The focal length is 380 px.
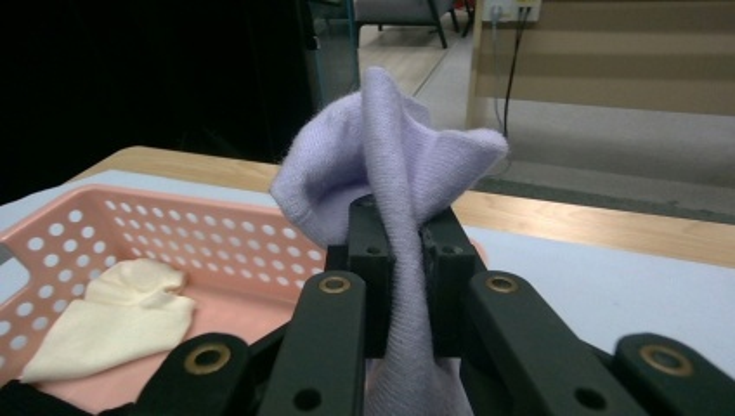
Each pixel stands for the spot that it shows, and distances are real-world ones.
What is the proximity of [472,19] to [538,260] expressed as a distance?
3.656m

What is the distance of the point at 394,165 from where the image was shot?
0.093m

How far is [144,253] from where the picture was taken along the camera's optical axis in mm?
301

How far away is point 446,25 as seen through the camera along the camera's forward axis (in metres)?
3.319

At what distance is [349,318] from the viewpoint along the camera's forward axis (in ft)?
0.203

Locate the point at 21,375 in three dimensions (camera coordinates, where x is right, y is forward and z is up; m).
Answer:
(-0.214, 0.233, -0.104)

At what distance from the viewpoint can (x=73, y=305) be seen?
256 millimetres

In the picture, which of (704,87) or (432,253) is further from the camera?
(704,87)

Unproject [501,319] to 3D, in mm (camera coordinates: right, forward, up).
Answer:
(22, 61, -18)

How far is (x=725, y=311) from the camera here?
0.245 metres

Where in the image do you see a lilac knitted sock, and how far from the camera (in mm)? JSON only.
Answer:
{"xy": [390, 165], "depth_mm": 93}

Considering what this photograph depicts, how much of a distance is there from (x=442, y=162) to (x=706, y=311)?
0.263 meters

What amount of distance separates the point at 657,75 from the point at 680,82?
0.069 meters

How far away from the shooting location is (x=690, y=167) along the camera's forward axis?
4.890 feet

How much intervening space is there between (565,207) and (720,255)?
0.390 feet

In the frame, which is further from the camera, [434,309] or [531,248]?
[531,248]

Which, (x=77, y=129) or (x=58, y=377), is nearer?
(x=58, y=377)

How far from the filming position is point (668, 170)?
4.893 feet
